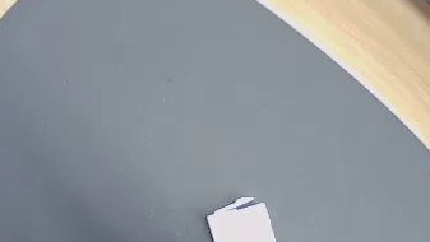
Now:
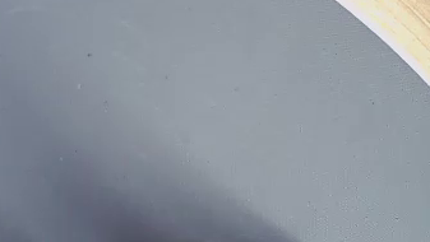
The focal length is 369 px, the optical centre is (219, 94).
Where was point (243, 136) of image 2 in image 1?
[266, 132]
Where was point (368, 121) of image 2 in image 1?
[342, 126]
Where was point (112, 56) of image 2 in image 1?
[187, 82]
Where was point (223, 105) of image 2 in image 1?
[255, 113]
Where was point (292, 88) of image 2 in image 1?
[296, 105]
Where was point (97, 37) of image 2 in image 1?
[176, 69]
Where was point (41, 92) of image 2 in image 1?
[135, 102]
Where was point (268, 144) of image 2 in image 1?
[281, 137]
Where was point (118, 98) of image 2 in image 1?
[191, 108]
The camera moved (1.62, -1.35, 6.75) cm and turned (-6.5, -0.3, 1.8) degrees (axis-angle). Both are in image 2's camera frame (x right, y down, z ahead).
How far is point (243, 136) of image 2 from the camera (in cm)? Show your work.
Match in image 1: (266, 132)
Lens distortion: small
Corrected for the turn = (266, 132) rotated by (6.5, 0.3, -1.8) degrees = (268, 89)
Shift in y = 89 − 136 = -47 px
Pixels from centre = 89 − 94 = -5 px
Depth = (focal length × move down − pixels from centre × move ahead) ÷ shift = (369 × (-1.35) − (-5) × 6.75) ÷ (-47) = (-498.15 − (-33.75)) ÷ (-47) = -464.4 ÷ (-47) = 9.9 cm
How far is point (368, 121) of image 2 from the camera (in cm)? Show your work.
Match in image 1: (342, 126)
Lens distortion: too large to triangulate
Depth by eye ≈ 9.9 cm
